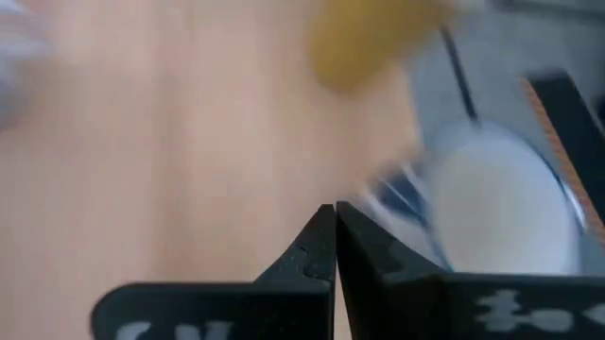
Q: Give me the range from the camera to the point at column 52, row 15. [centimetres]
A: 35.6 centimetres.
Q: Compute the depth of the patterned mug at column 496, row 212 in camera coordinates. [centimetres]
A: 14.1 centimetres.
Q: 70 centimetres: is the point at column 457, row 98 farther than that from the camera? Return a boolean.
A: True
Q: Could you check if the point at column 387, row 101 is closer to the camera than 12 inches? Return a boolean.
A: False
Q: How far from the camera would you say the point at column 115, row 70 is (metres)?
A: 0.359 metres.
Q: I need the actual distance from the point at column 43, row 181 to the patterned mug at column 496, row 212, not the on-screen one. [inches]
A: 15.2 inches.
